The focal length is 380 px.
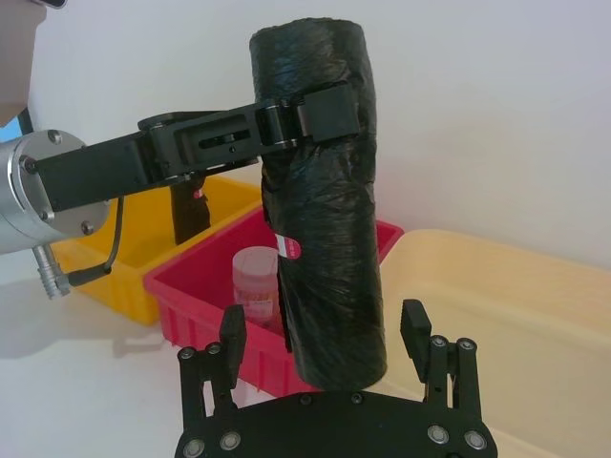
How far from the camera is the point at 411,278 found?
454mm

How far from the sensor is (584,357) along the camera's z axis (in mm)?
378

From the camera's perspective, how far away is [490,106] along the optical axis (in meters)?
0.415

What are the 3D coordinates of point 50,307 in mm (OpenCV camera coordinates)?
(-269, 84, 393)

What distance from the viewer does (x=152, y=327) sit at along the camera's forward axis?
37.7cm

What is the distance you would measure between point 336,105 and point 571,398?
36.2 cm

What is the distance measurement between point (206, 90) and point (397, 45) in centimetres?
30.0

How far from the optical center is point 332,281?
0.487 feet

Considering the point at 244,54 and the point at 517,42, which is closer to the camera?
the point at 517,42

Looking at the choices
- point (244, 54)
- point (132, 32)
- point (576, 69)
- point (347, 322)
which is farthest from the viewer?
point (132, 32)

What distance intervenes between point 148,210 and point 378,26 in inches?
15.30

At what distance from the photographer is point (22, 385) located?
31.0 cm

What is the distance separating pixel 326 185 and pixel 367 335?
64 mm

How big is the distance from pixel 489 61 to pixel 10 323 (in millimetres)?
561

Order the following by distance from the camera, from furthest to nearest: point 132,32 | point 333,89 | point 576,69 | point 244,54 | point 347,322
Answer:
point 132,32, point 244,54, point 576,69, point 347,322, point 333,89

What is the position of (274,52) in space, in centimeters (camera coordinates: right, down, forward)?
(-1.1, -6.3, 13.5)

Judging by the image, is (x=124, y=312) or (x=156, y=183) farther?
(x=124, y=312)

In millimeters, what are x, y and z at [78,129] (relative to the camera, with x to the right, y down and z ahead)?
(-470, -205, 772)

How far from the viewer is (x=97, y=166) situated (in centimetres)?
15.4

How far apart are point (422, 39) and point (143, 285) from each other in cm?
39.0

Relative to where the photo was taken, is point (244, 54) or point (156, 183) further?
point (244, 54)

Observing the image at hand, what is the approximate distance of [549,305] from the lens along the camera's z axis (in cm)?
41.5

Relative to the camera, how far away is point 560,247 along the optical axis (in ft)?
1.434
